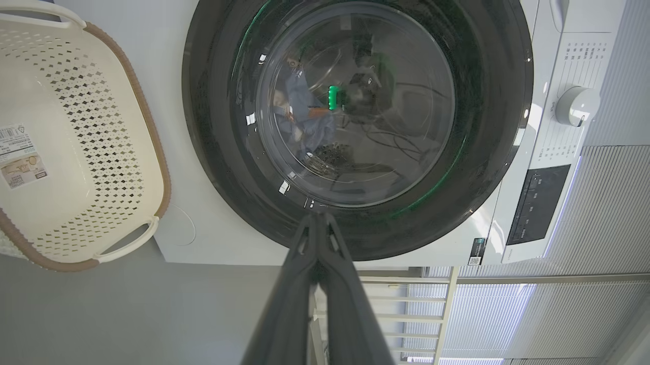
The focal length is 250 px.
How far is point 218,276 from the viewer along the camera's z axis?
2.546 ft

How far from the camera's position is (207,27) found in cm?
30.2

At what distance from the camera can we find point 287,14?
0.315m

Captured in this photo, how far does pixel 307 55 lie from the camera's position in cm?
34.6

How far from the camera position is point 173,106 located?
0.382 m

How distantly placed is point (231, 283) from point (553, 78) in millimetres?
970

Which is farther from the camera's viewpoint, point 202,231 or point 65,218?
point 202,231

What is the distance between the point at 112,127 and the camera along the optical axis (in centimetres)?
38.6

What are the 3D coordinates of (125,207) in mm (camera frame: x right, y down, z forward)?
(-321, 51, 393)

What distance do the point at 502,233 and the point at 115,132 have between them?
2.193 feet

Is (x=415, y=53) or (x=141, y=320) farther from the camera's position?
(x=141, y=320)

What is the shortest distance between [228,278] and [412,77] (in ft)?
2.726

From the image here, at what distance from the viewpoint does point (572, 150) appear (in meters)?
0.352

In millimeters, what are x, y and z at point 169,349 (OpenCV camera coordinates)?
(-359, 410, 559)

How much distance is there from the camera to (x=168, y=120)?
393 millimetres

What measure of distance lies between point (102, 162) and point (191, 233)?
19.6 centimetres

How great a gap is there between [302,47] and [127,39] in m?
0.258

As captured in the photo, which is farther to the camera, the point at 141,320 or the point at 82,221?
the point at 141,320

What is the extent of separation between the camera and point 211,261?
51.4 cm

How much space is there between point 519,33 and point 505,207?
0.850 ft

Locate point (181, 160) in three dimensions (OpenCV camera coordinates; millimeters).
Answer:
(-245, -26, 422)
